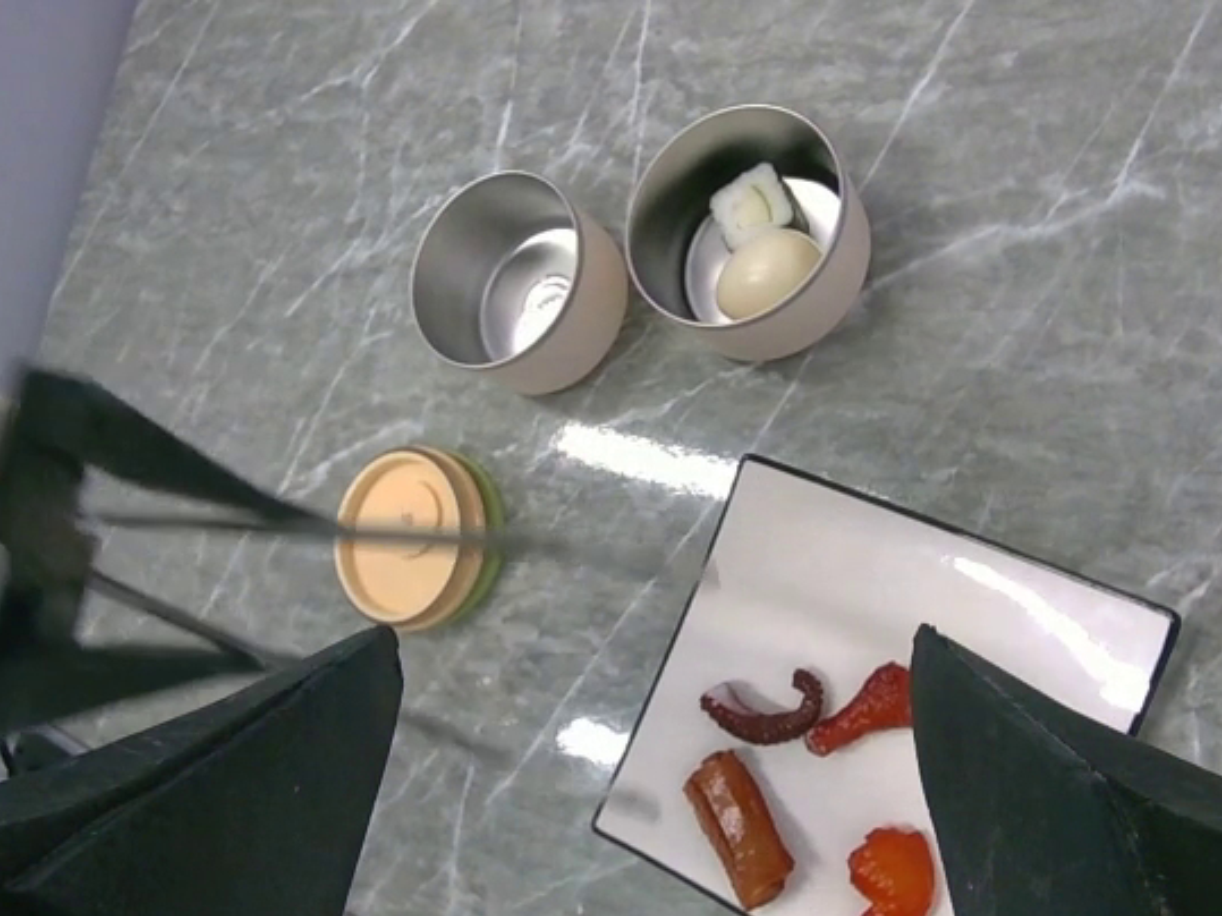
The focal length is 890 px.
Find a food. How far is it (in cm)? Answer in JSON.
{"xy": [726, 799], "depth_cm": 44.0}
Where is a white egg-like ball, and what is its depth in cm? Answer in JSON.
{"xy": [771, 261], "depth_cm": 44.8}
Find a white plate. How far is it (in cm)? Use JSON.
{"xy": [828, 577], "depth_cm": 44.3}
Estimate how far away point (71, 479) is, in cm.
27.1
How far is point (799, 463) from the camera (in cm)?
47.4
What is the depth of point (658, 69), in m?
0.544
